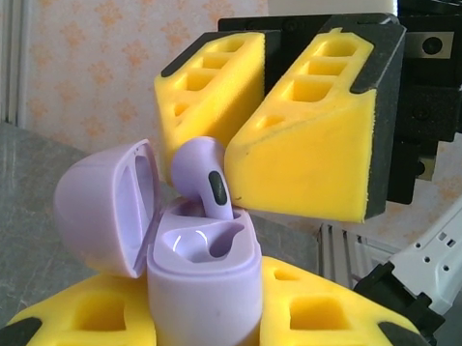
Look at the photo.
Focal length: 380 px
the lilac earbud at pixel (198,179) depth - 8.4 centimeters
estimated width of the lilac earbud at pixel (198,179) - 1.2 centimeters
